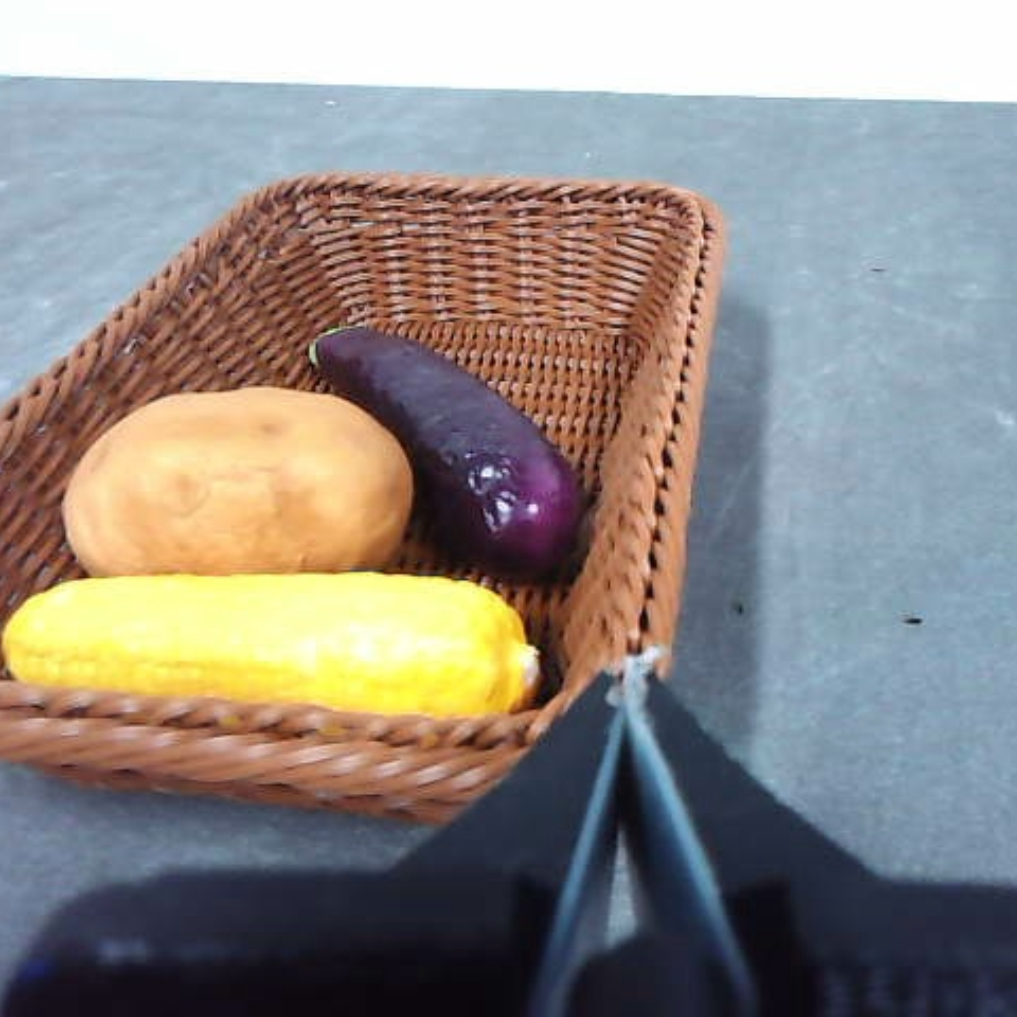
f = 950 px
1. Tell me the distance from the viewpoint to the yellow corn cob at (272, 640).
21.4 cm
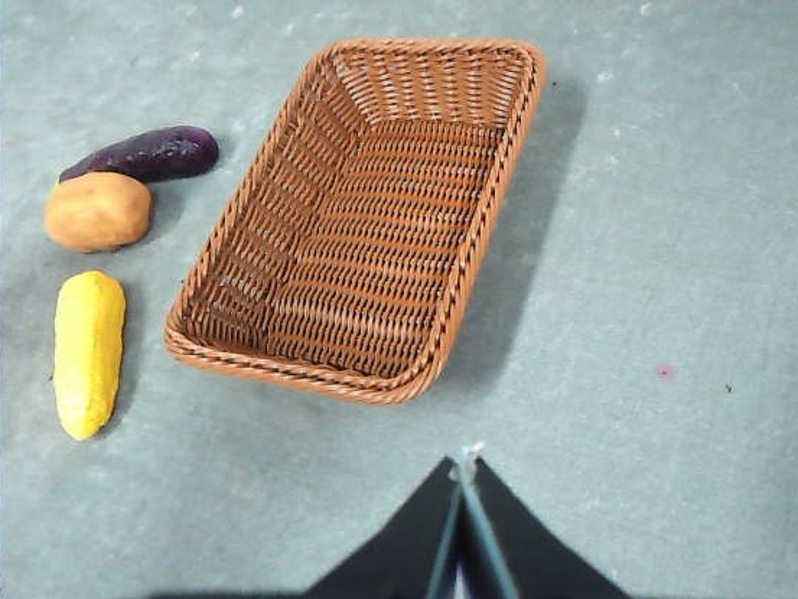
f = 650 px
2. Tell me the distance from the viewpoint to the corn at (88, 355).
45.6 cm
